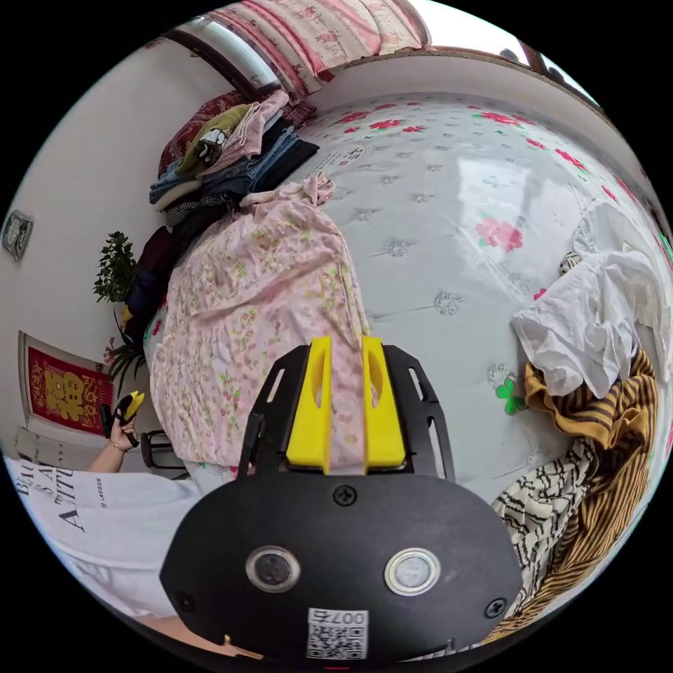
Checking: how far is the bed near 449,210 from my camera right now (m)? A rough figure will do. 0.36
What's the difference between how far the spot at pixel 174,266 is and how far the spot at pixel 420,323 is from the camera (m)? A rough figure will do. 0.71
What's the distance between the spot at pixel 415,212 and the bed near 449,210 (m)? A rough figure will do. 0.08
